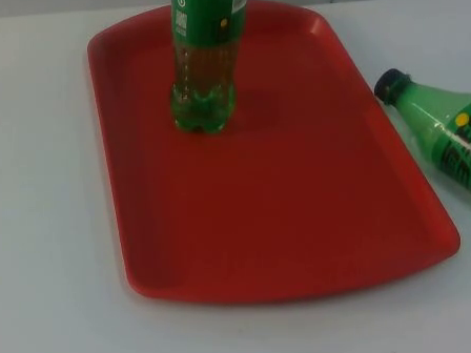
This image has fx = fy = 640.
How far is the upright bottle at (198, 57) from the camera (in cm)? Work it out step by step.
Real span ≈ 5.0 cm
Opposite edges: (175, 57), (236, 57)
Span in pixels = 236 - 175 = 61 px
Depth = focal length * real span / span in pixels = 640 * 5.0 / 61 = 52.5 cm
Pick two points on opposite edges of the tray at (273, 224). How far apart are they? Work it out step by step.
Real span ≈ 25.8 cm
Opposite edges: (109, 177), (391, 123)
Span in pixels = sqrt((391 - 109)^2 + (177 - 123)^2) = 287 px
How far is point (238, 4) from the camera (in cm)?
49.4
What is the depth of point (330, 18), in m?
0.718
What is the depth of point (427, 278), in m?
0.484
